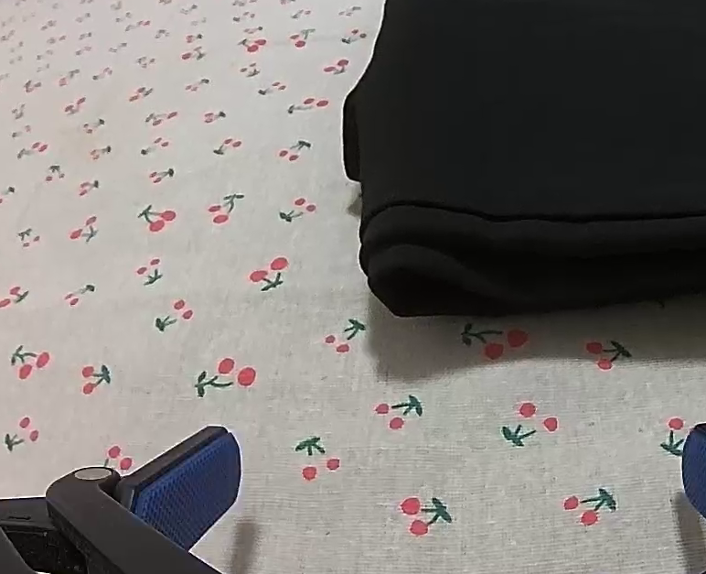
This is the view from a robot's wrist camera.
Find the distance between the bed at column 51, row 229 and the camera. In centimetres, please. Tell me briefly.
About 25.6 centimetres from the camera.
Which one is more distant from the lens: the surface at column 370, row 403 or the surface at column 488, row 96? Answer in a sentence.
It would be the surface at column 488, row 96.
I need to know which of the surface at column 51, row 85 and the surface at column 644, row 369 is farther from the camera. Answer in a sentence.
That's the surface at column 51, row 85.
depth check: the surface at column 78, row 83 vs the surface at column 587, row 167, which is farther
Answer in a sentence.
The surface at column 78, row 83, it's more distant.
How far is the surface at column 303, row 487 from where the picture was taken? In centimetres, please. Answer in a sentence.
It's roughly 16.3 centimetres from the lens.
